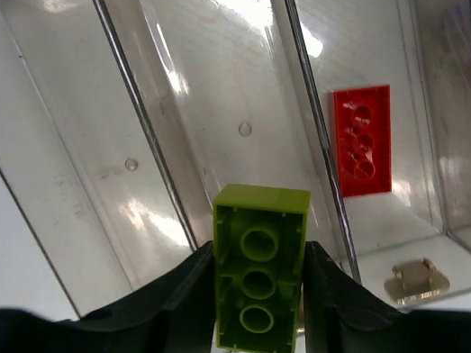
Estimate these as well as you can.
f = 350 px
Question: From the camera's view, the space between the lime green brick near 259,280 and the red brick near 363,140 lies on which side of the red brick near 363,140, left or right?
Answer: left

Question: From the camera's view, the space between the lime green brick near 259,280 and the red brick near 363,140 lies on which side of the lime green brick near 259,280, left or right?
Answer: right

Question: Does `assert z(the lime green brick near 259,280) >= z(the red brick near 363,140)` pass, with z the distance along the camera's optical axis?
Answer: no

Question: If someone viewed this photo upside down, would the lime green brick near 259,280 look lower than the red brick near 363,140 to them?
Answer: no

